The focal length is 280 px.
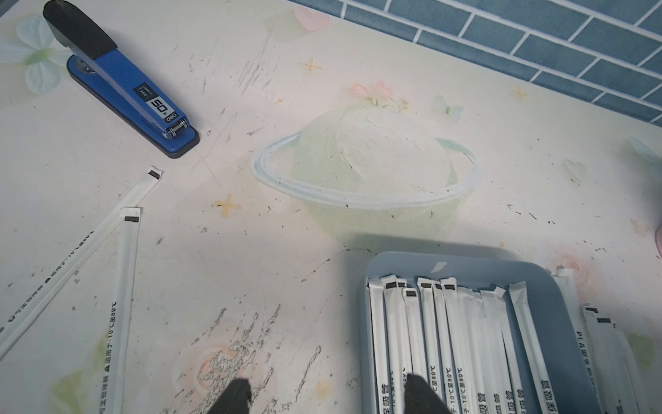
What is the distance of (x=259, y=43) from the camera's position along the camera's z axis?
14.78 inches

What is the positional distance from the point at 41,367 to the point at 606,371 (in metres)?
0.48

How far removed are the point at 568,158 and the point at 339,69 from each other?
0.34 meters

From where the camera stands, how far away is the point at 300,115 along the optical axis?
0.34 metres

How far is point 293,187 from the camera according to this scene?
290mm

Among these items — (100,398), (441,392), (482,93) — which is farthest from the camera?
(482,93)

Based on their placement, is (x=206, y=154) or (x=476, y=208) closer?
(x=206, y=154)

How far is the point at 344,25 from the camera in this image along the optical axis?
43.5 cm

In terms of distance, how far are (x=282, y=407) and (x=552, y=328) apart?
0.24m

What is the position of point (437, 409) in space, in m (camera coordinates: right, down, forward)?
(0.028, 0.050, 0.073)

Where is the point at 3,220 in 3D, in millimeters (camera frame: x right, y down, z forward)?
(-261, 10, 220)

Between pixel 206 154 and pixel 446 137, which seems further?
pixel 446 137

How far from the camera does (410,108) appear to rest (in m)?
0.38

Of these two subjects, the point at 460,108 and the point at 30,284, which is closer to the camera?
the point at 30,284

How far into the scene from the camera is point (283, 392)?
0.691ft

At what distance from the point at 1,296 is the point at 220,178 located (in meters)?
0.17

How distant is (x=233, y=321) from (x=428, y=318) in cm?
16.7

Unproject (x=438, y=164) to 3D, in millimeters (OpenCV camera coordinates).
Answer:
(129, -47, 348)

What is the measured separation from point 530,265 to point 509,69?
377 millimetres

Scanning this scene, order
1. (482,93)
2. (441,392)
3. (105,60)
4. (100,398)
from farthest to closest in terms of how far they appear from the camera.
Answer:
(482,93) → (105,60) → (441,392) → (100,398)

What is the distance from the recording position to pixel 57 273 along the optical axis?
212 millimetres

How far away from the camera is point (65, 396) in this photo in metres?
0.18

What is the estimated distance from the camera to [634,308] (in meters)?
0.32
